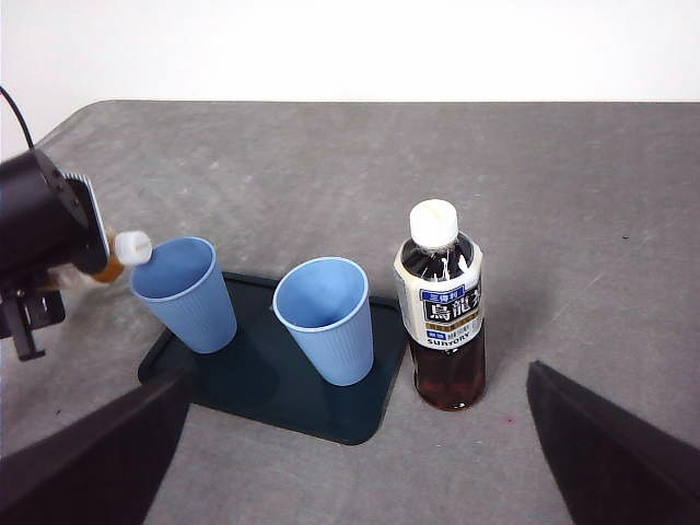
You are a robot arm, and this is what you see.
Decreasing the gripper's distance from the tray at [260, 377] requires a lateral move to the left.
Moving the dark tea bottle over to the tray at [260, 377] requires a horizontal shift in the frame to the left.
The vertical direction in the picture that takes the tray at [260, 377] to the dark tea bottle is up.
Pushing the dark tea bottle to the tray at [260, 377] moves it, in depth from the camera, farther
